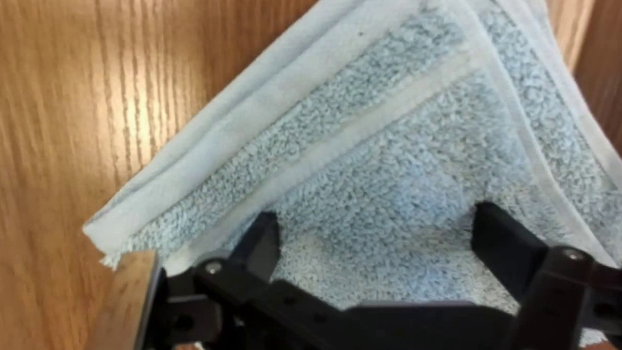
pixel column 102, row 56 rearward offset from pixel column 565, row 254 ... 2.5 cm
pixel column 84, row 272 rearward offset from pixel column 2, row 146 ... 2.3 cm
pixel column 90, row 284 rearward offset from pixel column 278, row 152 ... 2.5 cm
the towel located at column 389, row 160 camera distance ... 14.1 cm
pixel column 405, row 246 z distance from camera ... 15.4 cm
